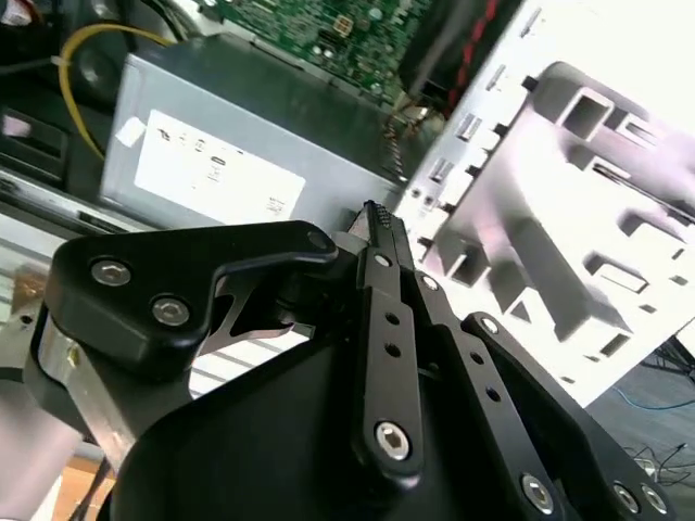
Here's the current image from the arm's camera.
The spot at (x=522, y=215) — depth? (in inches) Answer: Roughly 15.0 inches from the viewpoint.
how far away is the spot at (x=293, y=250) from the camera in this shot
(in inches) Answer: Close to 4.3 inches.
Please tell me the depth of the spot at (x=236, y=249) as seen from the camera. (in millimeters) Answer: 98 millimeters or so.
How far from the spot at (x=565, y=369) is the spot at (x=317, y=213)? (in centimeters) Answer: I'd say 40.1 centimeters.
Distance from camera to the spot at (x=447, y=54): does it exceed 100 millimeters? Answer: yes
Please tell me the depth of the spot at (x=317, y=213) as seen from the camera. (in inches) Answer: Roughly 8.9 inches.
